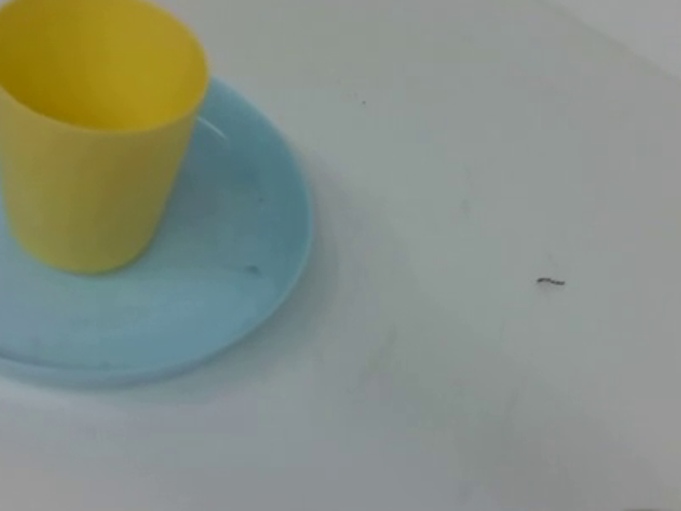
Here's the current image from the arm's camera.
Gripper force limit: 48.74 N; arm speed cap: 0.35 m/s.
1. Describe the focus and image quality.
Soft and slightly blurry.
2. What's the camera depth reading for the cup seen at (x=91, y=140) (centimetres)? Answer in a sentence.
From the lens, the cup seen at (x=91, y=140) is about 33.5 centimetres away.
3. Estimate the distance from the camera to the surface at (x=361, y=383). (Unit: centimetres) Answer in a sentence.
The camera is separated from the surface at (x=361, y=383) by 40.7 centimetres.
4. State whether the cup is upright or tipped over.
The cup is upright.
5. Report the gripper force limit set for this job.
The gripper force limit is 48.74 N.
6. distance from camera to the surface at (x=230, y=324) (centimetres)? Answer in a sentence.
The surface at (x=230, y=324) appears at a camera distance of 40.5 centimetres.
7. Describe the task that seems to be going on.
The robot seems to be placing a yellow cup on a blue plate or picking it up from there.
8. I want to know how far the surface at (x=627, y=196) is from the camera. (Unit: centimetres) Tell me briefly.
The depth of the surface at (x=627, y=196) is 53.3 centimetres.
